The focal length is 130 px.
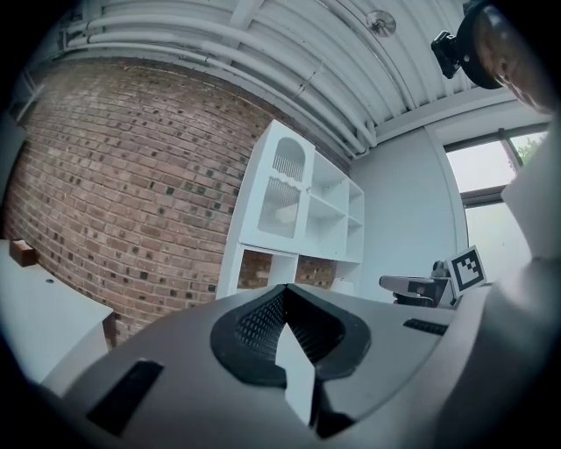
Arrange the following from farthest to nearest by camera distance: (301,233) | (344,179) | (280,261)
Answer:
(344,179)
(280,261)
(301,233)

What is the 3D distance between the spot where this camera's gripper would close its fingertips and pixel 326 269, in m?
1.197

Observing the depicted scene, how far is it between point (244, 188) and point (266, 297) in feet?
2.001

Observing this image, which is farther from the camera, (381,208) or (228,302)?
(381,208)

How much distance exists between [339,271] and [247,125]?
144.1cm

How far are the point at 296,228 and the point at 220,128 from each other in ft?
2.748

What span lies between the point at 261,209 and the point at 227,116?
82.5 centimetres

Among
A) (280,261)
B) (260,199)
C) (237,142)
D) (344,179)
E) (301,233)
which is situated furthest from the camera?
(344,179)

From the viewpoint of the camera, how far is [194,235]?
63.0cm

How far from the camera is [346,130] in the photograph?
110.1 centimetres

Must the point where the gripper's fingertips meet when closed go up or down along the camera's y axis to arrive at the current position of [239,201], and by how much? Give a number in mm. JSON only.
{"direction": "up", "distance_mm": 162}

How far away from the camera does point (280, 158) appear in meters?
0.593

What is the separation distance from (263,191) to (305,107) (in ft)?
3.834

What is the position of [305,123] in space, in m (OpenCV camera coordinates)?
(0.256, -1.084, 1.224)

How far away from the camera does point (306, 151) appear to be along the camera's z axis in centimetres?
68.2

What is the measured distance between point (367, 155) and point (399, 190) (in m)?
0.684

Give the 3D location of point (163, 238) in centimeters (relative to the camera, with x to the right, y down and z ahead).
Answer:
(-60.3, 8.2, 54.0)

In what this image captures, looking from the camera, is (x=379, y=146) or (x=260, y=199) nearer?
(x=260, y=199)

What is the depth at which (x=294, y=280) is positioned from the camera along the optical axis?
58.7cm

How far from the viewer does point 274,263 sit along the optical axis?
749 mm

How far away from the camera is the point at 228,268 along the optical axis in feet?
1.630

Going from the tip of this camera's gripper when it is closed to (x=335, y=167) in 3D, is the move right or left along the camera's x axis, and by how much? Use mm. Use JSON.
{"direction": "right", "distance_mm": 378}

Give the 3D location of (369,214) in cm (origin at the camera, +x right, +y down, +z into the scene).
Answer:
(98.3, -9.6, 132.6)

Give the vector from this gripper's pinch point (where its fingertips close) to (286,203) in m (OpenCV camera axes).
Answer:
(0.012, -0.139, 0.478)

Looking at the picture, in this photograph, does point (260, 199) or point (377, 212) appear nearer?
point (260, 199)

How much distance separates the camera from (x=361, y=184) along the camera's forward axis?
148.5cm

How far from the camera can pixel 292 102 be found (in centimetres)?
94.3
